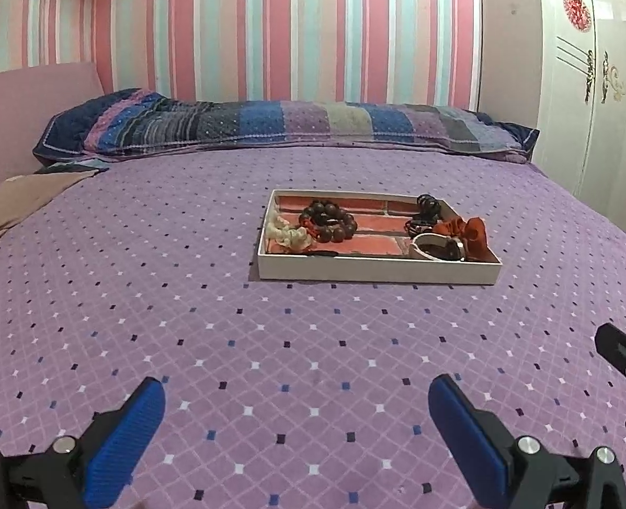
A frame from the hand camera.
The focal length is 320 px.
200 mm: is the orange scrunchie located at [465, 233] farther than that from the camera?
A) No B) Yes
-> B
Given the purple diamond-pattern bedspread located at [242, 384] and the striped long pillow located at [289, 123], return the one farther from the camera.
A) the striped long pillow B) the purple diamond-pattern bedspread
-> A
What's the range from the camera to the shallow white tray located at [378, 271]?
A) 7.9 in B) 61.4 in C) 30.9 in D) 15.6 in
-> D
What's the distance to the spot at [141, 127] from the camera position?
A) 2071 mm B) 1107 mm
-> B
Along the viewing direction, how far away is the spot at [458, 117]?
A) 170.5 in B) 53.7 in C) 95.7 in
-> B
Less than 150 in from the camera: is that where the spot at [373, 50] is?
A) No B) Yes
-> B
